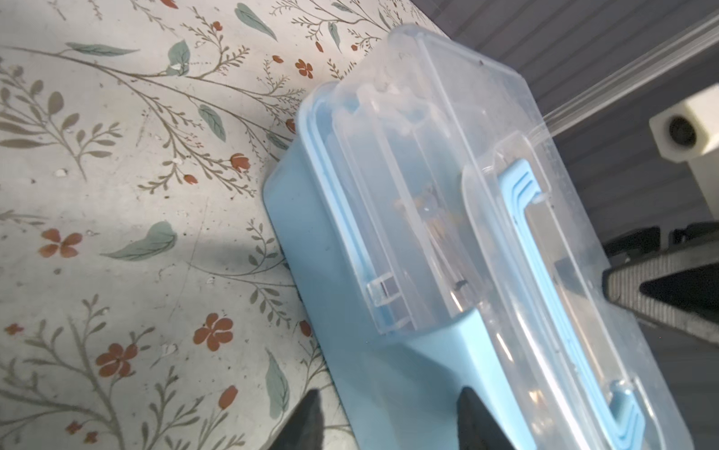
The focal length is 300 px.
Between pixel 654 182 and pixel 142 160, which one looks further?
pixel 654 182

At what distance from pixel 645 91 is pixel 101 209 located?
0.886 meters

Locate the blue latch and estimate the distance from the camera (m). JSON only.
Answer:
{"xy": [438, 365], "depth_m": 0.099}

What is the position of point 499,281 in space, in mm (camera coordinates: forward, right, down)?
(100, 48, 18)

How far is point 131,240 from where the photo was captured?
0.495 feet

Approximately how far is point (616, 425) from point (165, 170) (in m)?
0.235

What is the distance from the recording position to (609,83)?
2.076 feet

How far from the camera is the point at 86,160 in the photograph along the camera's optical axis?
0.152 meters

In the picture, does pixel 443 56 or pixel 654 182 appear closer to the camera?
pixel 443 56

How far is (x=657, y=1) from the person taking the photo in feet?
1.612

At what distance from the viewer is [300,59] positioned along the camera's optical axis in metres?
0.261

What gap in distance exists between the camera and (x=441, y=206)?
110 mm

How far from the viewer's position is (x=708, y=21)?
501 mm

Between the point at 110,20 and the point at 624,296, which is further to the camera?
the point at 110,20

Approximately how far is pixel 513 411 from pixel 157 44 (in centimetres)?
24.7

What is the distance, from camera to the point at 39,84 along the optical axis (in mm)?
152

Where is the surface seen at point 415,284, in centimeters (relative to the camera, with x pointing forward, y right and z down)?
(11.9, 2.3, 2.2)

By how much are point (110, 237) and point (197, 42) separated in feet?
0.425
